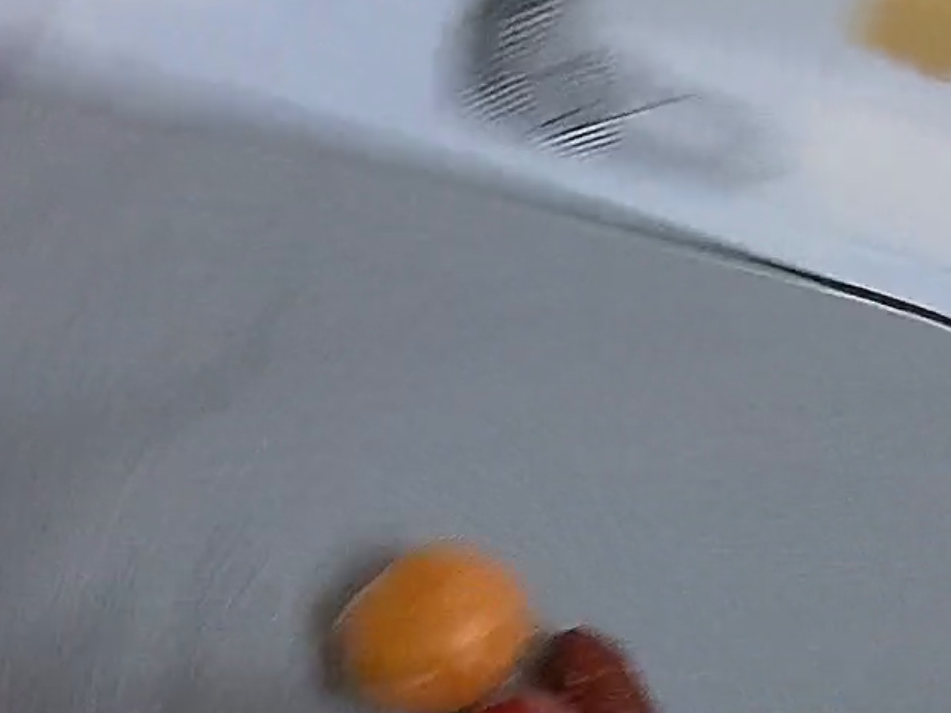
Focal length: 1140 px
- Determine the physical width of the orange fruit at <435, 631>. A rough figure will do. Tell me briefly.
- The physical width of the orange fruit at <435, 631> comes out to 4 centimetres.
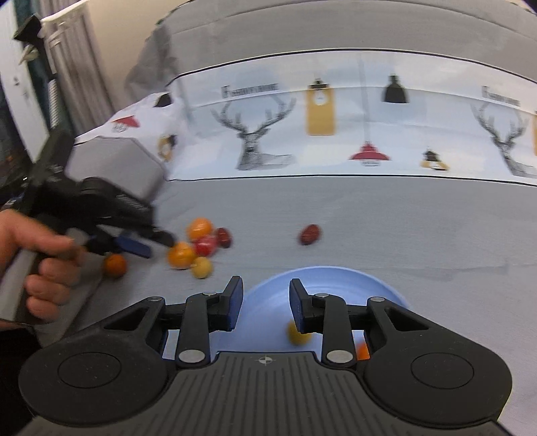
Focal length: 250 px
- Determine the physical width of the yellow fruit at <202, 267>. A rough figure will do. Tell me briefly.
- The physical width of the yellow fruit at <202, 267> comes out to 3 centimetres.
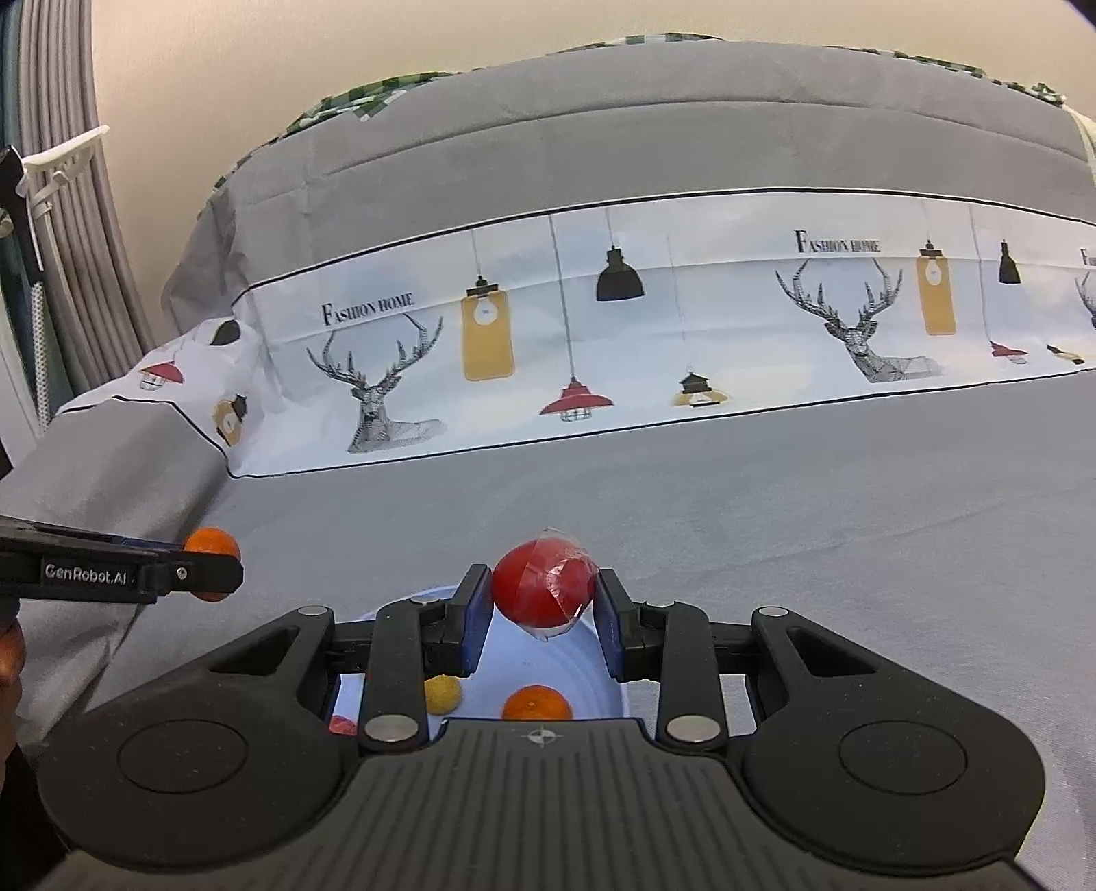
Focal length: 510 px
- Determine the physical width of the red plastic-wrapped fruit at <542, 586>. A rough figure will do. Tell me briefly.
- The physical width of the red plastic-wrapped fruit at <542, 586> comes out to 3 centimetres.
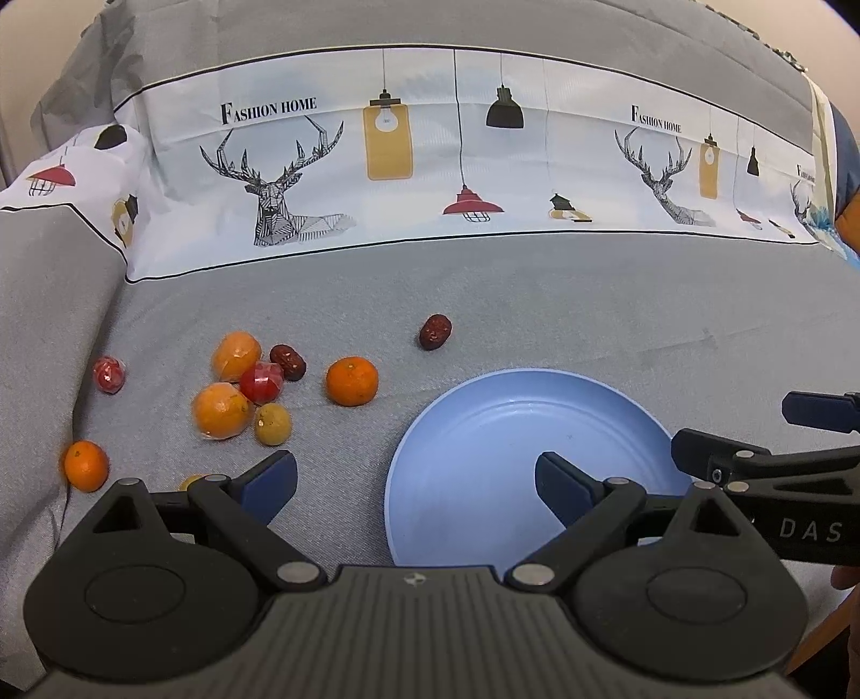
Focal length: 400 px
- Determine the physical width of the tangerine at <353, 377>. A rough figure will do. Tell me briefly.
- The physical width of the tangerine at <353, 377> comes out to 4 centimetres.
